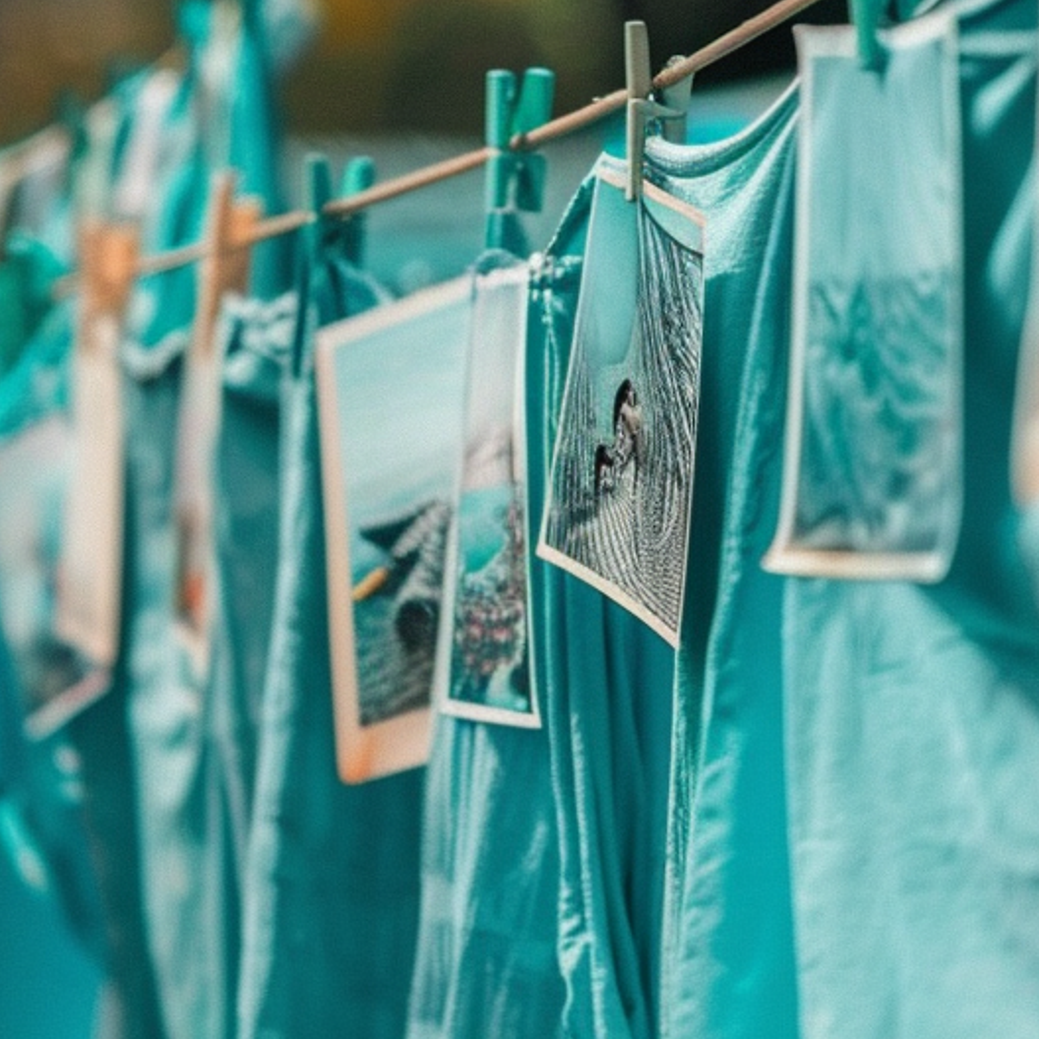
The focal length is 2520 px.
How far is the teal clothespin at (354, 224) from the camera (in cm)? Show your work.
Edge pixels: (362, 156), (348, 261)
Physical span: about 8.3 cm
Span in the image = sqrt((362 - 348)^2 + (261 - 156)^2) = 106 px
Depth = focal length * physical span / span in the image = 2520 * 8.3 / 106 = 197.3 cm
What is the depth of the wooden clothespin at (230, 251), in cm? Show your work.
Edge pixels: (233, 172), (198, 355)
Physical span: about 15.6 cm
Span in the image = sqrt((233 - 198)^2 + (355 - 172)^2) = 186 px
Depth = focal length * physical span / span in the image = 2520 * 15.6 / 186 = 211.4 cm
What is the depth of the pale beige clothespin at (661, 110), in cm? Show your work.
Edge pixels: (636, 20), (638, 198)
Physical span: about 10.6 cm
Span in the image = sqrt((638 - 636)^2 + (198 - 20)^2) = 178 px
Depth = focal length * physical span / span in the image = 2520 * 10.6 / 178 = 150.1 cm
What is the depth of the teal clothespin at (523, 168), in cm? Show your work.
Edge pixels: (526, 69), (525, 256)
Physical span: about 13.0 cm
Span in the image = sqrt((526 - 525)^2 + (256 - 69)^2) = 187 px
Depth = focal length * physical span / span in the image = 2520 * 13.0 / 187 = 175.2 cm
